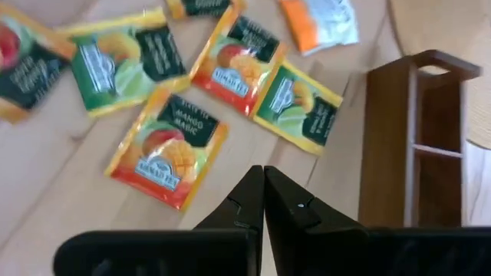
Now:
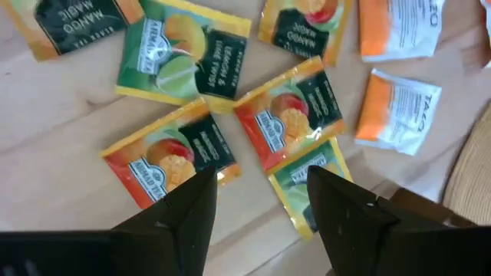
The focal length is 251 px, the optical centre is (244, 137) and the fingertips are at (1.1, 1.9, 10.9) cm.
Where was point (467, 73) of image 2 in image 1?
out of view
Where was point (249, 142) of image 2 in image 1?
[220, 99]
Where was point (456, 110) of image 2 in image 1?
out of view
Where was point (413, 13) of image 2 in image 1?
out of view
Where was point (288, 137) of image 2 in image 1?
[248, 78]
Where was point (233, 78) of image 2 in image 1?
[175, 57]
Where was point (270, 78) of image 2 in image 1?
[205, 42]
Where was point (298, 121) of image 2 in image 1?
[246, 62]
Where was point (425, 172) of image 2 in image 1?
[378, 49]
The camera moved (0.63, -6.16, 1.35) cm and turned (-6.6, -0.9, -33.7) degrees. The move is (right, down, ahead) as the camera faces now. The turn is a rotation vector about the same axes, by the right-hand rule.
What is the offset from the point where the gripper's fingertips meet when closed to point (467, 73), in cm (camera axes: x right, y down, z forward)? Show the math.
In image 1: out of view, so can't triangulate
Depth by eye ≈ 23.6 cm
Right of the camera ≈ 21.3 cm
Down from the camera ≈ -6.1 cm
From the fingertips = (right, down, depth) − fingertips = (21.3, -6.1, 23.6) − (1.1, 1.9, 10.9) = (20.2, -8.0, 12.7) cm
Between the fingers? no
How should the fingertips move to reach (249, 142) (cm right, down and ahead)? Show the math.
In image 1: (220, 99)
Lens distortion: small
Without the rotation = (220, 99) rotated by (6.6, 0.9, 33.7) degrees = (257, 64)
Shift in y = 64 − 142 = -78 px
Pixels from centre = 64 − 137 = -73 px
Depth = (focal length × move down − pixels from centre × move ahead) ÷ shift = (251 × (-6.16) − (-73) × 1.35) ÷ (-78) = (-1546.16 − (-98.55)) ÷ (-78) = -1447.61 ÷ (-78) = 18.6 cm
Right of the camera = (x − centre x) × depth ÷ focal length = (249 − 244) × 18.6 ÷ 251 = 0.4 cm
Down from the camera = (y − centre y) × depth ÷ focal length = (142 − 137) × 18.6 ÷ 251 = 0.4 cm
From the fingertips = (right, down, depth) − fingertips = (0.4, 0.4, 18.6) − (1.1, 1.9, 10.9) = (-0.7, -1.5, 7.7) cm
Between the fingers? no
